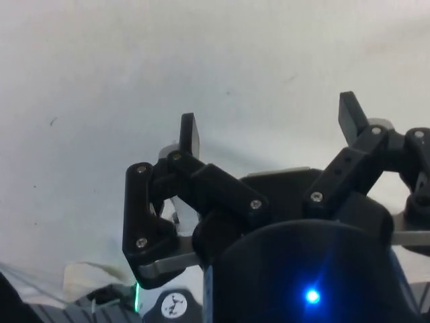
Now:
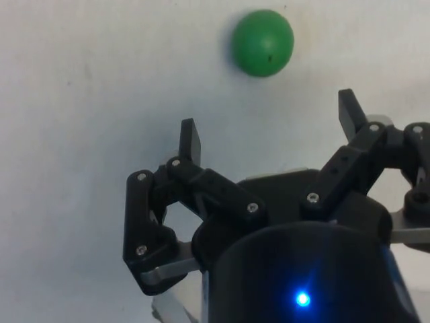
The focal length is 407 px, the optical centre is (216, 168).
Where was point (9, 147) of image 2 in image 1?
[88, 19]
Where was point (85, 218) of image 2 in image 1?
[132, 95]
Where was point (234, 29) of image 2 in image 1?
out of view
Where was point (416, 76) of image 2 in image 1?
[412, 14]
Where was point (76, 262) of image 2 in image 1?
[116, 134]
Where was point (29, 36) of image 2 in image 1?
out of view
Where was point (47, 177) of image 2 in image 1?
[110, 52]
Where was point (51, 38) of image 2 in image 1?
out of view
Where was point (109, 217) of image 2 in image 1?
[151, 98]
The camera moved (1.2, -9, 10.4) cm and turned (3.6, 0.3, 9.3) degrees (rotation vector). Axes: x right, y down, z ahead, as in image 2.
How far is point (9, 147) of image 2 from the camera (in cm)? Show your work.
Same point in image 1: (88, 19)
Lens distortion: small
Corrected for the turn = (88, 19) rotated by (-3.6, -0.3, -9.3) degrees = (68, 69)
Disparity in y = 69 - 147 = -78 px
Pixels from centre = 69 - 168 = -99 px
Depth = (focal length * move down - pixels from centre * move ahead) / disparity = (407 * (-9) - (-99) * 10.4) / (-78) = (-3663 - (-1029.6)) / (-78) = -2633.4 / (-78) = 33.8 cm
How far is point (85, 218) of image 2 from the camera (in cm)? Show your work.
Same point in image 1: (132, 95)
Lens distortion: small
Corrected for the turn = (132, 95) rotated by (-3.6, -0.3, -9.3) degrees = (122, 135)
Disparity in y = 135 - 218 = -83 px
Pixels from centre = 135 - 168 = -33 px
Depth = (focal length * move down - pixels from centre * move ahead) / disparity = (407 * (-9) - (-33) * 10.4) / (-83) = (-3663 - (-343.2)) / (-83) = -3319.8 / (-83) = 40.0 cm
